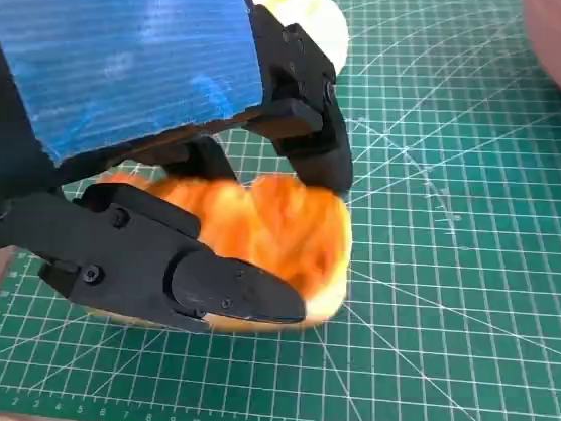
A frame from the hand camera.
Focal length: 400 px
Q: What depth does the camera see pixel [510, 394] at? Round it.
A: Approx. 6 inches
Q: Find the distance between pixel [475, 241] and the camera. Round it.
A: Approx. 7 inches
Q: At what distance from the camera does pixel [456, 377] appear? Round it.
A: Approx. 6 inches
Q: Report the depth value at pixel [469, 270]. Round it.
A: Approx. 7 inches
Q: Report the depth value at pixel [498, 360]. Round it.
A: Approx. 6 inches
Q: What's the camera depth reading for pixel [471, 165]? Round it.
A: Approx. 8 inches
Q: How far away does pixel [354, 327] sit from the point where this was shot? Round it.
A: Approx. 7 inches
